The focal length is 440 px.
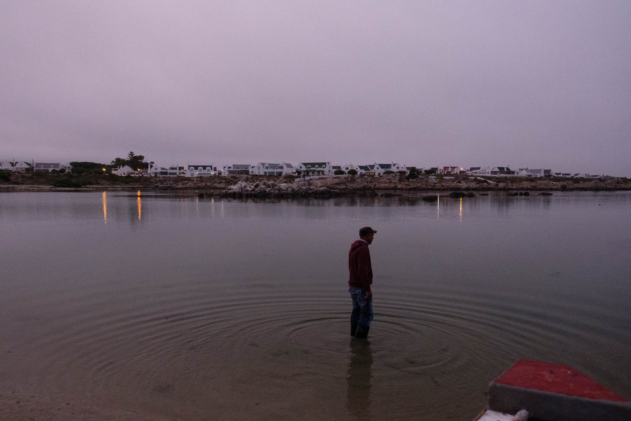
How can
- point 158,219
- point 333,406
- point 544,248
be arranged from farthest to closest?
1. point 158,219
2. point 544,248
3. point 333,406

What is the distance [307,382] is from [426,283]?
7.69 m

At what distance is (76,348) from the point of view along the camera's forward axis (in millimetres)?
8037

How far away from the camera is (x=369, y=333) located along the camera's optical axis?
9151mm

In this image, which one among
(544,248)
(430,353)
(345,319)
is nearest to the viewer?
(430,353)

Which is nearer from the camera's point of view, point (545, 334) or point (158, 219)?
point (545, 334)

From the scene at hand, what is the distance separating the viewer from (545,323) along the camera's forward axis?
1011 centimetres

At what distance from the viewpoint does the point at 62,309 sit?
418 inches

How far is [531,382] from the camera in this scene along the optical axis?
10.3 ft

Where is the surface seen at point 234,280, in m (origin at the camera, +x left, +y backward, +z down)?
(2.59, -13.95, 2.22)

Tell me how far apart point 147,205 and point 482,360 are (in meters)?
51.3

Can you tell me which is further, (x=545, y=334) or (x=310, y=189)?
(x=310, y=189)

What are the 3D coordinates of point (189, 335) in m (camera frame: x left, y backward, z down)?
(2.58, -8.86, 2.56)

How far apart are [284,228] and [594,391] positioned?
86.0 feet

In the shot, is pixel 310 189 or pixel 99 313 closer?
pixel 99 313

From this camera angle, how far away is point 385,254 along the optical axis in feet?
62.1

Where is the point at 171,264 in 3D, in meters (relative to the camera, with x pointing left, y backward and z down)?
(5.48, -16.53, 2.06)

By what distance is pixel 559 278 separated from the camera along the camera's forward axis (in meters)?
14.9

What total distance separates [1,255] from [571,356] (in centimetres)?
2025

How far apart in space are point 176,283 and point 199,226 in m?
17.7

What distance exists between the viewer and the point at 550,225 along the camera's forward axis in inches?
1236

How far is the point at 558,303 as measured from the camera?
11814 millimetres

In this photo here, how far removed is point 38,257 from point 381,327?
49.7 ft
